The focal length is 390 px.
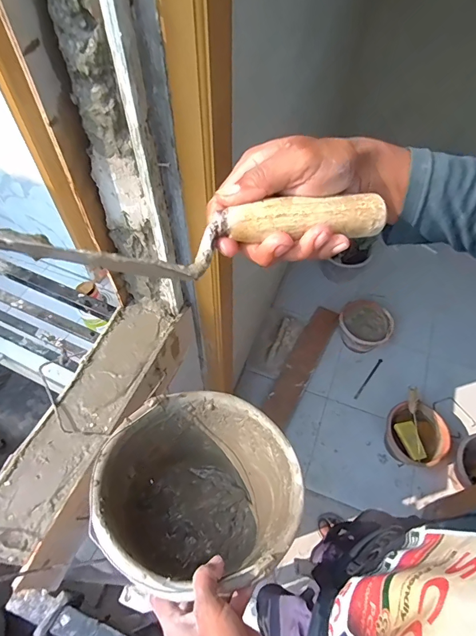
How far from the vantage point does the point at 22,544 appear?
527 millimetres

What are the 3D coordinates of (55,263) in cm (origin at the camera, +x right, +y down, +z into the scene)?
(-110.4, -33.0, 235.7)

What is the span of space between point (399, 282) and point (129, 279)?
1484mm

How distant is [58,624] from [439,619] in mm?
590

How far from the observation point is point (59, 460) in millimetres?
587

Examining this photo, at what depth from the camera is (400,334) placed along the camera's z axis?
1.833 metres

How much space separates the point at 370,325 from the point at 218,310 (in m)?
1.194

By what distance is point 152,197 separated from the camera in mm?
530

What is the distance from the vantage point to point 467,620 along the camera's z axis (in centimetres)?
22.9

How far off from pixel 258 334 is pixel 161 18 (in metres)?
1.469

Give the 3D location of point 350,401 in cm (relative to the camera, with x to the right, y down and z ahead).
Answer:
(49.2, 36.4, 170.8)

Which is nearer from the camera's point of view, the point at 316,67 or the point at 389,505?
the point at 389,505

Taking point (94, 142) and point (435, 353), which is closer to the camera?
point (94, 142)

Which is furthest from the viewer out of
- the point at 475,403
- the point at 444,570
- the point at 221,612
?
the point at 475,403

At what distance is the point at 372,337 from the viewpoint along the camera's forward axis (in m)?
1.770

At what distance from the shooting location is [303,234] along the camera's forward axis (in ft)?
0.950

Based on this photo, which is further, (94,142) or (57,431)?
(57,431)

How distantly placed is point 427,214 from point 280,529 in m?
0.387

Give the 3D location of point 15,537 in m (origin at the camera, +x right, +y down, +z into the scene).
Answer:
(-0.303, 0.299, 0.531)

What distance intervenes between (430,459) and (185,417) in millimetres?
1196

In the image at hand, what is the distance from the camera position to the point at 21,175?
71.62 inches

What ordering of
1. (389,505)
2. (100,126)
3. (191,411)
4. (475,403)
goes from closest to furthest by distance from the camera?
(100,126)
(191,411)
(389,505)
(475,403)

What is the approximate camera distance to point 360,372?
5.881 feet
